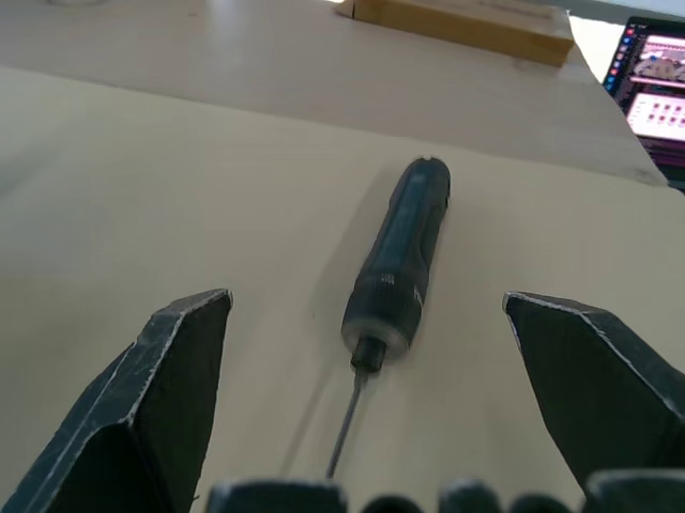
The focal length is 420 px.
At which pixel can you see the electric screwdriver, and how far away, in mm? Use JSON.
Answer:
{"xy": [401, 258], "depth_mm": 209}

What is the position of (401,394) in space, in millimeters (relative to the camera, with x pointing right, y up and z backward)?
(26, -63, -184)

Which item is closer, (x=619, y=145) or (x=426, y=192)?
(x=426, y=192)

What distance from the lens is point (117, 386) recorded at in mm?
62

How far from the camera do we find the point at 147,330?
72 millimetres

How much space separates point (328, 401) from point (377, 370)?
2.5 cm

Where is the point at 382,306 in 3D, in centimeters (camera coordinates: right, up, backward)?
(1.8, -2.4, -18.6)

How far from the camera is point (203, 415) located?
8.0cm

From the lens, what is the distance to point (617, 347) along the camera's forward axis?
67 mm

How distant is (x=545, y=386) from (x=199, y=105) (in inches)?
13.87

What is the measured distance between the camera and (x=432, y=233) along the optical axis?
24.0cm

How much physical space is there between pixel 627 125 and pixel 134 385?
0.527m

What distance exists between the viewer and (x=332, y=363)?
0.195 metres

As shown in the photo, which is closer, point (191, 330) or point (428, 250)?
point (191, 330)

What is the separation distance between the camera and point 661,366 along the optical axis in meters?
0.063

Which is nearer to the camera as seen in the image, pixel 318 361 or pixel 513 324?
pixel 513 324

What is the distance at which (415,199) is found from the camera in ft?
0.816
